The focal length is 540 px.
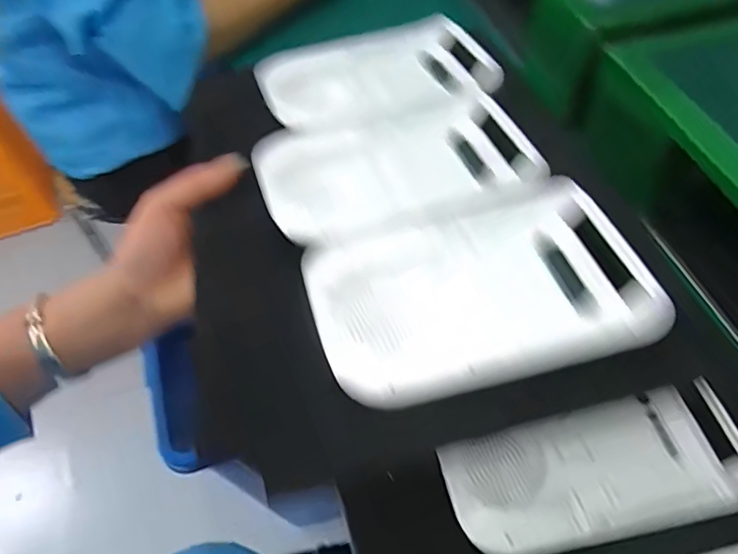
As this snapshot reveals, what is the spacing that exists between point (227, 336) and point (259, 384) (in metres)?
0.052

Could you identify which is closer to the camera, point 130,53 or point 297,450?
point 297,450

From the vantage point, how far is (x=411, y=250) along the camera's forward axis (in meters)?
0.286

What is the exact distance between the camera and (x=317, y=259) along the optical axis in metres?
0.279

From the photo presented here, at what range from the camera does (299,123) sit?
14.16 inches

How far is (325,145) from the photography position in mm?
351

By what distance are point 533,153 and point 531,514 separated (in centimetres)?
20.0

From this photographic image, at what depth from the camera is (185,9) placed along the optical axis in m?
0.561

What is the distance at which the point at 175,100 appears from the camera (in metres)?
0.668

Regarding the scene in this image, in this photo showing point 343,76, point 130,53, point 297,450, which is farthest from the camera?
point 130,53

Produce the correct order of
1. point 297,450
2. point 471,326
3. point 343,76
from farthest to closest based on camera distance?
point 297,450 → point 343,76 → point 471,326

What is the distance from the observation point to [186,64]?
1.977 ft

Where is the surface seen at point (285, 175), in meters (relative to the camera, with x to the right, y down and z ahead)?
(-0.052, -0.064, 0.336)

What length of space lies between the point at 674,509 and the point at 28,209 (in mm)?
1563

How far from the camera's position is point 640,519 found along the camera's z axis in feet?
0.898

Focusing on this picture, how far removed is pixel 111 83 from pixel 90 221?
330 mm

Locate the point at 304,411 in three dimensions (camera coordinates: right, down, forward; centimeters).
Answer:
(-5.3, 11.0, 43.9)

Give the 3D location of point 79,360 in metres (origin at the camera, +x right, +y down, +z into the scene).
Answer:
(-0.189, 0.055, 0.352)

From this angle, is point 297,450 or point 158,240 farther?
point 297,450

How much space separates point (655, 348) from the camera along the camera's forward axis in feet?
0.792

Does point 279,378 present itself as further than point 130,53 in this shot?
No

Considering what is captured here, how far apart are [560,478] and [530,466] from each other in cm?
1.6

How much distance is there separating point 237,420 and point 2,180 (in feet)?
4.029
